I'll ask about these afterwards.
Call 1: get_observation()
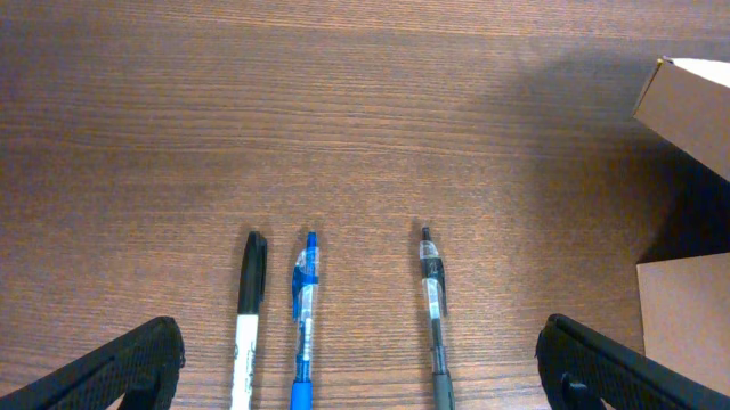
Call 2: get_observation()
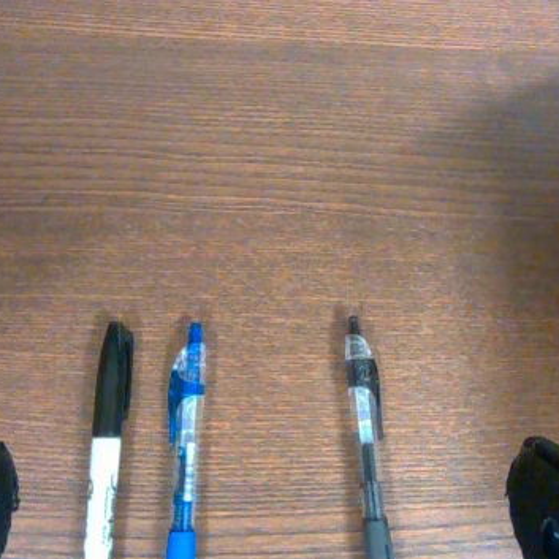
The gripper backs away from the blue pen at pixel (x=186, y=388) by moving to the right.
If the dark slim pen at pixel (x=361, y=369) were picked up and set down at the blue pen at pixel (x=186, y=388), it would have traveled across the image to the left.
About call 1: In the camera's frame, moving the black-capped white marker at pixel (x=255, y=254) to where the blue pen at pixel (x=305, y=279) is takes 32 mm to the right, 15 mm down and 3 mm back.
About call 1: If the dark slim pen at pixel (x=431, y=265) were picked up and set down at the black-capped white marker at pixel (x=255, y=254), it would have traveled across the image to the left.
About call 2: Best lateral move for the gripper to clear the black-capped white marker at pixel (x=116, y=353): right.
